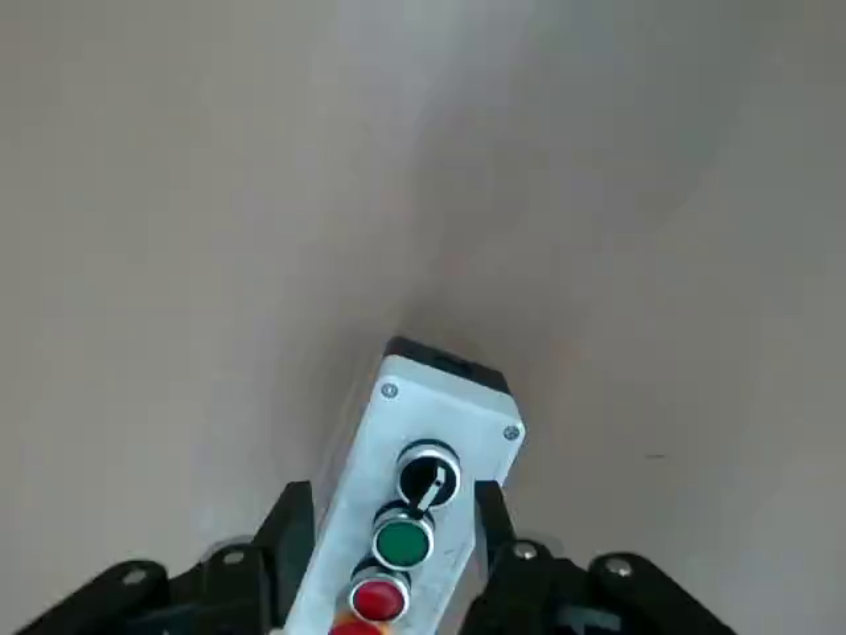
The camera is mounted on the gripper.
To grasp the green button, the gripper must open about 0.9 inches.
